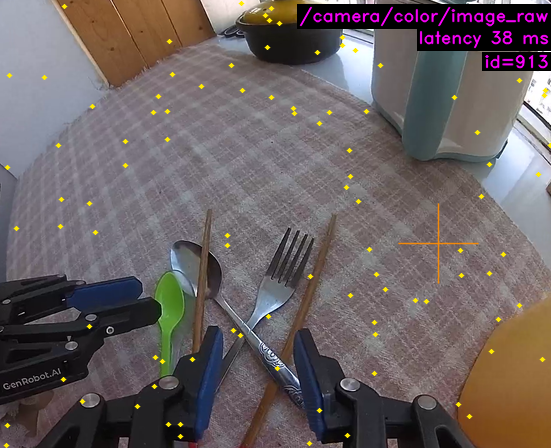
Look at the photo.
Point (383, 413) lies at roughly 6cm from the camera.
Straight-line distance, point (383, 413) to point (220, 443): 13cm.
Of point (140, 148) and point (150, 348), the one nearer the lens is point (150, 348).
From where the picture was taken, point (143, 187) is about 25cm away.
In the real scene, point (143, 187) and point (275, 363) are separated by 22cm, point to point.
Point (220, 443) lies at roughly 13cm from the camera.
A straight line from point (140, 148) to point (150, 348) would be 24cm long.
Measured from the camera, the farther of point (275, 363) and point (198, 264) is point (198, 264).
